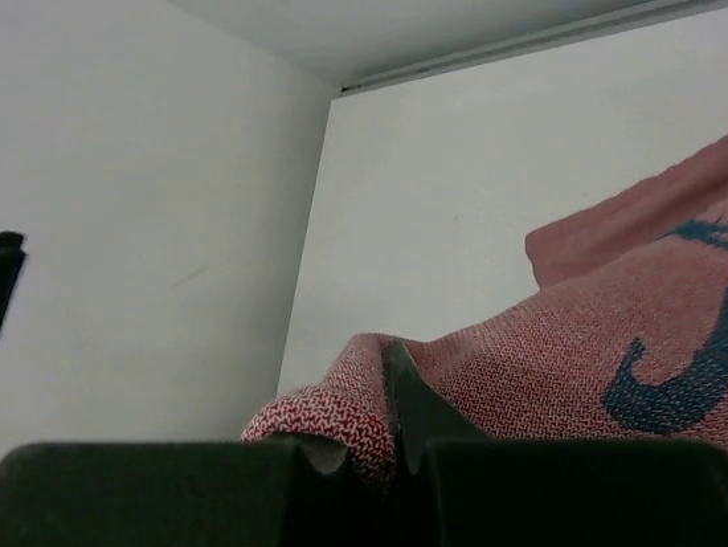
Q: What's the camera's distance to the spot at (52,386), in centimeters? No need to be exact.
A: 78 cm
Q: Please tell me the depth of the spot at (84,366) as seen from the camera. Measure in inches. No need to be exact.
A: 32 in
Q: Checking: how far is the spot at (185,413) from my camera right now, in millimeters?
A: 915 mm
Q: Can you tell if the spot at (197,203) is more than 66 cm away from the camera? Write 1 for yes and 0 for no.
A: 1
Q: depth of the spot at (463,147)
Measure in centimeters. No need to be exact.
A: 70 cm
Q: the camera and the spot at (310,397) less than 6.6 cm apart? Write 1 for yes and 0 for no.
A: 0
